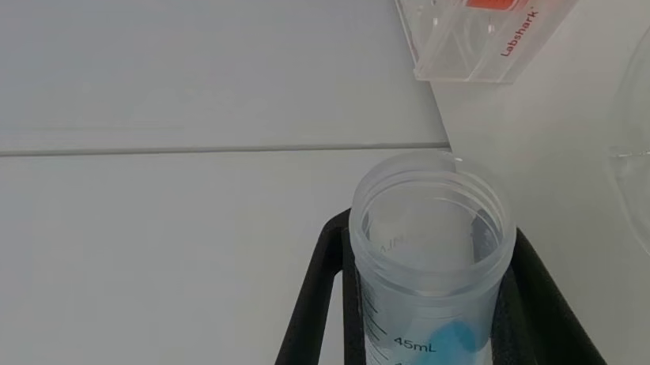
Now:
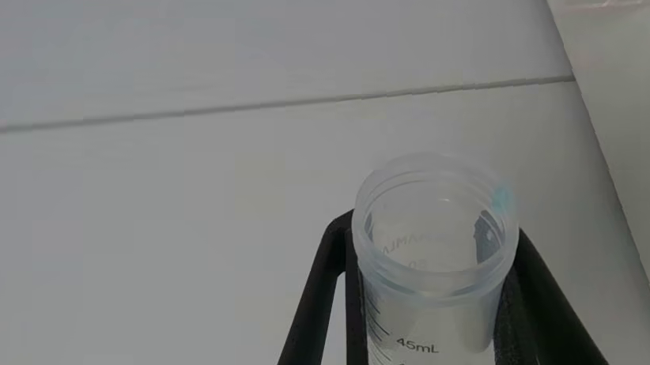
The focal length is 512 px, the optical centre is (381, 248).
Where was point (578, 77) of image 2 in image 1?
[453, 144]
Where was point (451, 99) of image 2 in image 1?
[332, 157]
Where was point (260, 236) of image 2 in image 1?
[118, 288]
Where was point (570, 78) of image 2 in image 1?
[440, 144]
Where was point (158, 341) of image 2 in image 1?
out of view
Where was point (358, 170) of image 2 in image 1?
[232, 222]
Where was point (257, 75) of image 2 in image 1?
[131, 120]
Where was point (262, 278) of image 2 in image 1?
[117, 333]
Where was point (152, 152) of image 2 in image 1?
[0, 193]
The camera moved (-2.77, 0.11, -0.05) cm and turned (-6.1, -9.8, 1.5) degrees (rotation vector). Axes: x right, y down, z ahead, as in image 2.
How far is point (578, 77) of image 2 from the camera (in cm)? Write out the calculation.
Same point in image 1: (453, 144)
Lens distortion: small
Corrected for the turn = (453, 144) rotated by (6.1, 9.8, -1.5) degrees = (545, 77)
Parallax in x = 545 − 578 = -33 px
Pixels from centre = 545 − 381 = 164 px
Depth = (focal length × move right − pixels from centre × move ahead) / parallax = (512 × (-2.77) − 164 × (-0.05)) / (-33) = (-1418.24 − (-8.2)) / (-33) = -1410.04 / (-33) = 42.7 cm
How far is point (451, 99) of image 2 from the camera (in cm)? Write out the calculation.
Same point in image 1: (332, 157)
Lens distortion: small
Corrected for the turn = (332, 157) rotated by (6.1, 9.8, -1.5) degrees = (417, 100)
Parallax in x = 417 − 451 = -34 px
Pixels from centre = 417 − 381 = 36 px
Depth = (focal length × move right − pixels from centre × move ahead) / parallax = (512 × (-2.77) − 36 × (-0.05)) / (-34) = (-1418.24 − (-1.8)) / (-34) = -1416.44 / (-34) = 41.7 cm
